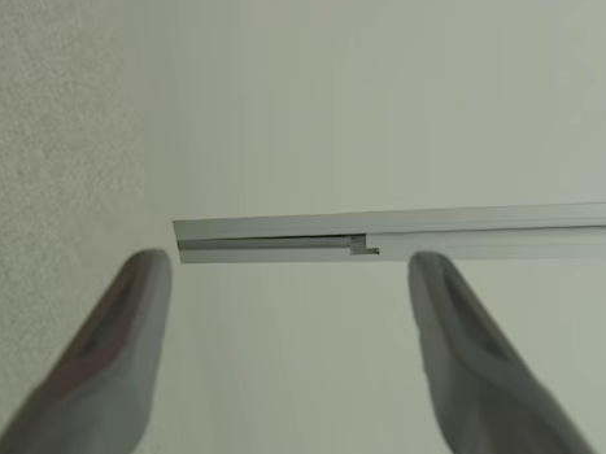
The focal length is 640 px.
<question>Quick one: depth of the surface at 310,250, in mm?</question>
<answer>Around 783 mm</answer>
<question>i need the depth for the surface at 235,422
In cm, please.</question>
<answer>Around 90.7 cm</answer>
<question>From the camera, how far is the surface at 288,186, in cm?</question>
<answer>Around 74.0 cm</answer>
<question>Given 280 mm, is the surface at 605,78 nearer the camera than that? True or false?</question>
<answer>False</answer>
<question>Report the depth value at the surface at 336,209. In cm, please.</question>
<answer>Around 74.9 cm</answer>
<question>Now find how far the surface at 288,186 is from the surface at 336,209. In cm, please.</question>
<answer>Around 6.3 cm</answer>
